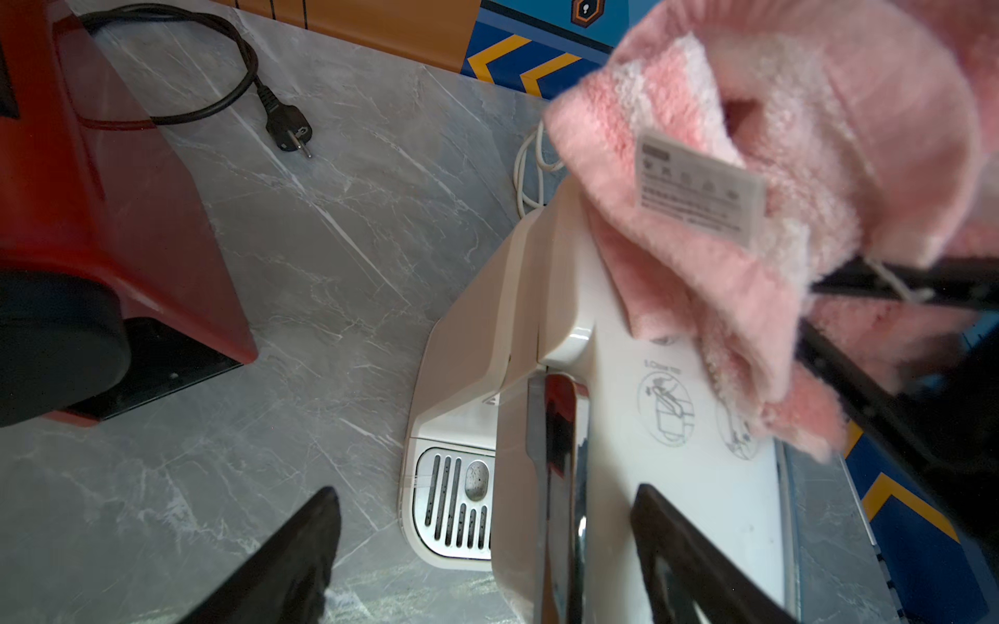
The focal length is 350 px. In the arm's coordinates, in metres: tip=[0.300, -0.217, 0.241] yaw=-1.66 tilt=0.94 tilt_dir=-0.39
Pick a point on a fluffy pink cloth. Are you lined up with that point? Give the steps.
Fluffy pink cloth: at (844, 96)
Going straight down, the gripper lands at: (383, 481)
Gap right in the picture ~ 0.062 m
Gap up in the picture ~ 0.085 m
Picture right, in the arm's axes = (cos(yaw), sin(yaw)) = (cos(-1.66), sin(-1.66)) = (-0.089, -0.996)
Picture up, in the arm's axes = (-sin(yaw), cos(yaw)) = (0.996, -0.089)
Move = gap right * picture right + gap up * picture up = 0.062 * (-0.089, -0.996) + 0.085 * (0.996, -0.089) = (0.079, -0.069) m
New position = tip + move = (0.300, -0.217) + (0.079, -0.069) = (0.379, -0.286) m
Distance to move = sqrt(0.079**2 + (-0.069)**2) = 0.105 m
Lined up (within 0.02 m)? 0.105 >= 0.02, so no
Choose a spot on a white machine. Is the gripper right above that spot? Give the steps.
White machine: at (539, 382)
Going straight down, the gripper lands at: (383, 481)
Gap right in the picture ~ 0.023 m
Gap up in the picture ~ 0.034 m
Picture right, in the arm's axes = (cos(yaw), sin(yaw)) = (cos(-1.66), sin(-1.66)) = (-0.089, -0.996)
Picture up, in the arm's axes = (-sin(yaw), cos(yaw)) = (0.996, -0.089)
Move = gap right * picture right + gap up * picture up = 0.023 * (-0.089, -0.996) + 0.034 * (0.996, -0.089) = (0.032, -0.026) m
New position = tip + move = (0.300, -0.217) + (0.032, -0.026) = (0.332, -0.243) m
Distance to move = sqrt(0.032**2 + (-0.026)**2) = 0.041 m
Lined up (within 0.02 m)? 0.041 >= 0.02, so no
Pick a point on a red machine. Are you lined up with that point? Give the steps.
Red machine: at (81, 185)
Going straight down, the gripper lands at: (383, 481)
Gap right in the picture ~ -0.145 m
Gap up in the picture ~ 0.102 m
Picture right, in the arm's axes = (cos(yaw), sin(yaw)) = (cos(-1.66), sin(-1.66)) = (-0.089, -0.996)
Picture up, in the arm's axes = (-sin(yaw), cos(yaw)) = (0.996, -0.089)
Move = gap right * picture right + gap up * picture up = -0.145 * (-0.089, -0.996) + 0.102 * (0.996, -0.089) = (0.114, 0.135) m
New position = tip + move = (0.300, -0.217) + (0.114, 0.135) = (0.414, -0.082) m
Distance to move = sqrt(0.114**2 + 0.135**2) = 0.177 m
Lined up (within 0.02 m)? 0.177 >= 0.02, so no
